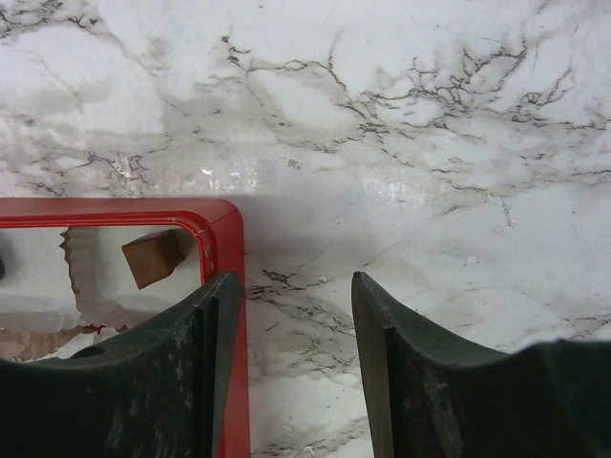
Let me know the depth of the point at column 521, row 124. about 7.4 in
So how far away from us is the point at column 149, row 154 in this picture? about 7.6 in
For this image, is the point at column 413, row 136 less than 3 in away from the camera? no
